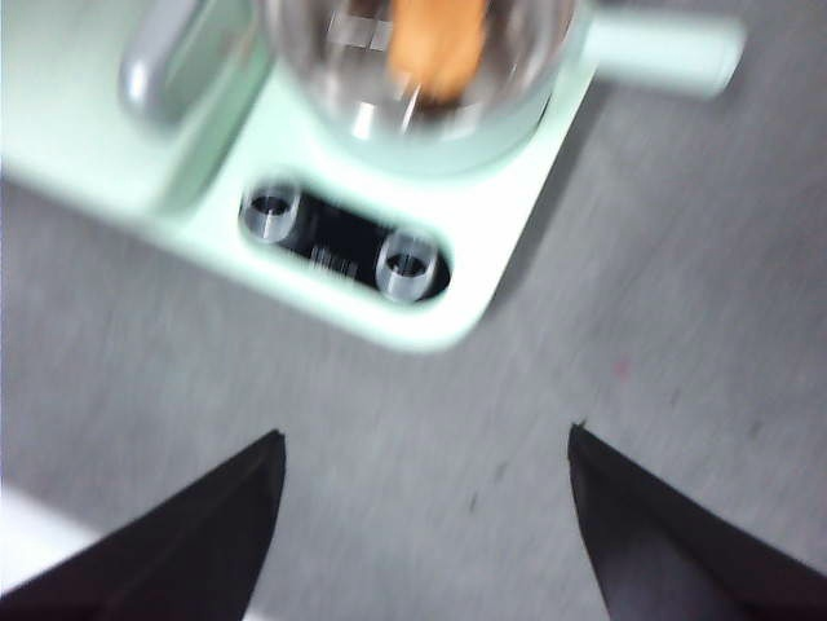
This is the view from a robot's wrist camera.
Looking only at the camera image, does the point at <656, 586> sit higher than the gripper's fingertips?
No.
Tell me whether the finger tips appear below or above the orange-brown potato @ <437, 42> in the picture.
Below.
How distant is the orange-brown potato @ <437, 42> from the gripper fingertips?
23.4 centimetres.
